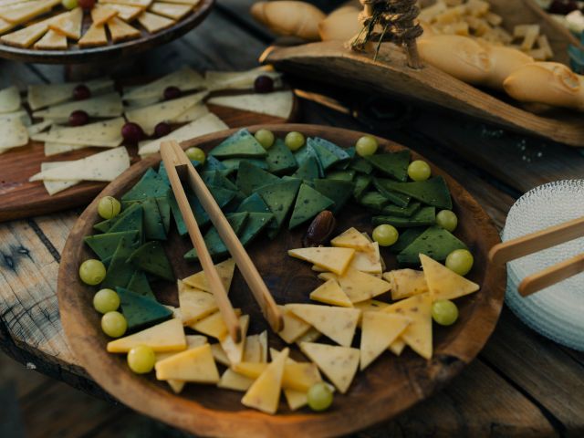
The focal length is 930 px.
The picture puts the green cheese triangle @ (431, 245) at a depth of 35 inches.
The cheese wedge @ (90, 167) has a depth from the camera of 41 inches.
Of pixel (485, 102) and the wooden tongs @ (228, 237), the more remote from the camera is pixel (485, 102).
The range from the camera to the yellow cheese triangle @ (153, 338) is 32 inches.
As far as I can tell, pixel (398, 364) is 31 inches from the camera.
Pixel (148, 365) and pixel (316, 241) differ in depth, and the closer of them is pixel (148, 365).
